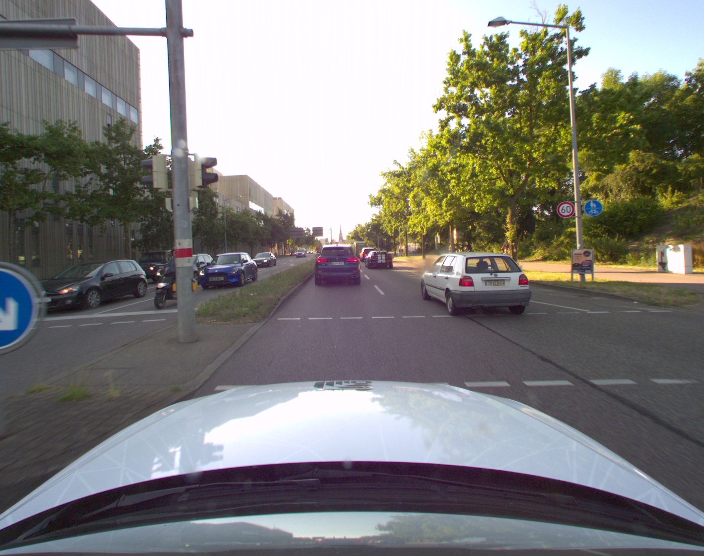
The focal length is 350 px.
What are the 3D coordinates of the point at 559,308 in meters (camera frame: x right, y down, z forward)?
(4.88, 0.70, 8.72)

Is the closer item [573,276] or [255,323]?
[255,323]

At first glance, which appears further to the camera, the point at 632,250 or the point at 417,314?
the point at 632,250

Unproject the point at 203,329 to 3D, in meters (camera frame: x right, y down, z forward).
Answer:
(-2.85, 0.96, 6.73)

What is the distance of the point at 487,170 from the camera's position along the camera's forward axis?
18126mm

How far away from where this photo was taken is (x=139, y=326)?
23.9 feet

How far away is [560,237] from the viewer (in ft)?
83.7

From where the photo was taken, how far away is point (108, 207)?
25.7 meters

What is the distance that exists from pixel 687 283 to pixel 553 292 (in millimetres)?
4352

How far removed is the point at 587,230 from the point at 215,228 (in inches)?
1365

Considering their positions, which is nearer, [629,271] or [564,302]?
[564,302]

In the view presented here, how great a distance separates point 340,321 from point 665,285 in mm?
10472

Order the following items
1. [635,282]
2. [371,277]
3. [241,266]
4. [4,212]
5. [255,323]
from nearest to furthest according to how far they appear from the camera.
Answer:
[255,323]
[635,282]
[241,266]
[371,277]
[4,212]

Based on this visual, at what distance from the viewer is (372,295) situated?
11.5 m

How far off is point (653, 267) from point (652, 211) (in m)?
6.87

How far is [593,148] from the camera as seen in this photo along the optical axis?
14.1 metres

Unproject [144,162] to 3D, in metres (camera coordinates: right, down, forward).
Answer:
(-3.24, -1.76, 5.21)

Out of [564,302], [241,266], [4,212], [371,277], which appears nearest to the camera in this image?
[564,302]

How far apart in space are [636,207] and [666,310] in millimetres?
16957

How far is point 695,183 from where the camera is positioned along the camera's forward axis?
22.3 m

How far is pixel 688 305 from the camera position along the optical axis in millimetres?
8649

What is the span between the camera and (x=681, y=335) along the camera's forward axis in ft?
20.3

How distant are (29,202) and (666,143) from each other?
44962 millimetres
